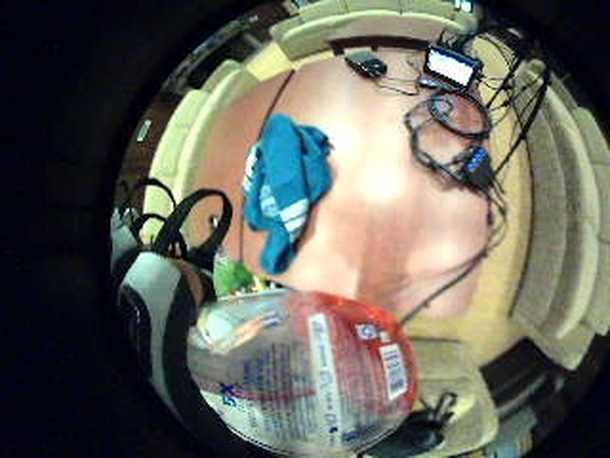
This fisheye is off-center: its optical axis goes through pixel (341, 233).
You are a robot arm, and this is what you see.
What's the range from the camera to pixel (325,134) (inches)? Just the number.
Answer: 10.3
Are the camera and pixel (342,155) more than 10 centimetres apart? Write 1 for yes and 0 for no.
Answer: 1
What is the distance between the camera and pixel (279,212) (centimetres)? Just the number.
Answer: 26.3
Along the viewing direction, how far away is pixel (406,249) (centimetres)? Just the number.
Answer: 24.6
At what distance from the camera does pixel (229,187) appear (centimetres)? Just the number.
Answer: 41.4
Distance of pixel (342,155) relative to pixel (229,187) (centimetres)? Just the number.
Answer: 42.2
